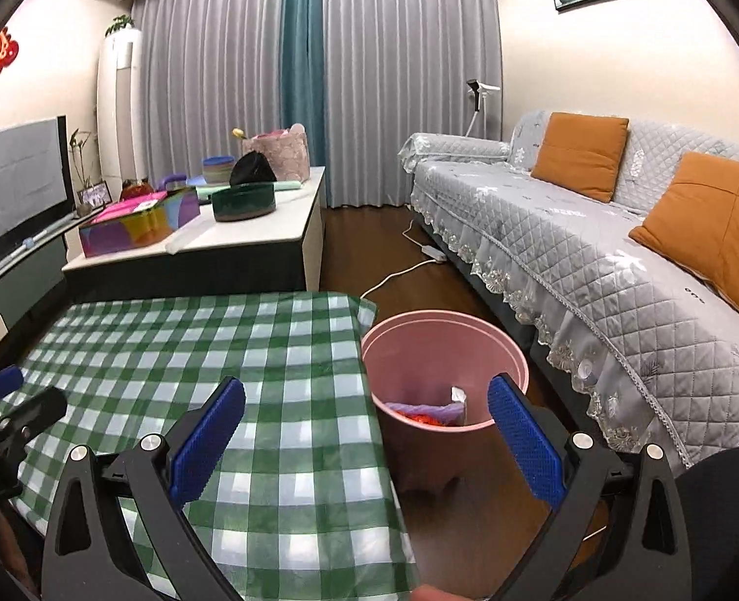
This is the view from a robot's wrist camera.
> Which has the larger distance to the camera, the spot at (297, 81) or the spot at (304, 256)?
The spot at (297, 81)
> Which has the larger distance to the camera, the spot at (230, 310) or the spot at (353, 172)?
The spot at (353, 172)
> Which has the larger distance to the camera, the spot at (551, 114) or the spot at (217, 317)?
The spot at (551, 114)
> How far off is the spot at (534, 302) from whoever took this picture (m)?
0.651 meters
